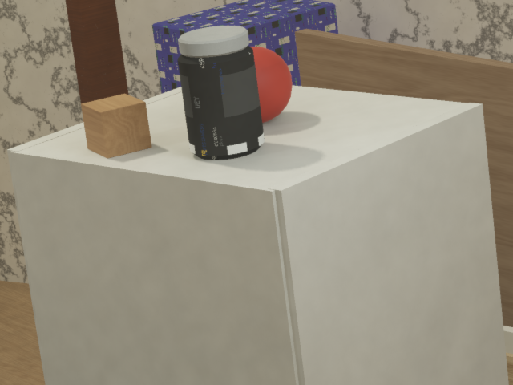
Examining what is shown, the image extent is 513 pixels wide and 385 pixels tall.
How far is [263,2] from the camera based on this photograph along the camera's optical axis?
4.977 metres

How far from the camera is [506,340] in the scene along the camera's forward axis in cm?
235.3

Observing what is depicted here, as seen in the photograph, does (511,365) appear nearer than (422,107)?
No

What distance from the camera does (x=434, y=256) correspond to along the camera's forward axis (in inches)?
76.37

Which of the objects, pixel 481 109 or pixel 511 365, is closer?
pixel 481 109

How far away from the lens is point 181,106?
210.8cm

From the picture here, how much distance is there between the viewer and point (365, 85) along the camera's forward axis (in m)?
2.706

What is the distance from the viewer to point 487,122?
8.277ft

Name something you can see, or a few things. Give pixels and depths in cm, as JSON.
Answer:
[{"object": "jar", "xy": [220, 93], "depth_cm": 186.8}]

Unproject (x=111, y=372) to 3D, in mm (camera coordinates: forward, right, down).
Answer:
(2006, -141, 175)

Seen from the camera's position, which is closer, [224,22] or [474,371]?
[474,371]

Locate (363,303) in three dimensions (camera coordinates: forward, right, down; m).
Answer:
(1.872, 0.097, 0.101)

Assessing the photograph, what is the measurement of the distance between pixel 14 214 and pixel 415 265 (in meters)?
4.219

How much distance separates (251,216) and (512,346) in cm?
63.9

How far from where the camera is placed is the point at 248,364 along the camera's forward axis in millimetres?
1864

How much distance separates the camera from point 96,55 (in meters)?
3.671

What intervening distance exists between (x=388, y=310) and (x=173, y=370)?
21.2 centimetres

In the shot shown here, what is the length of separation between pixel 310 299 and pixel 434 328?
184mm
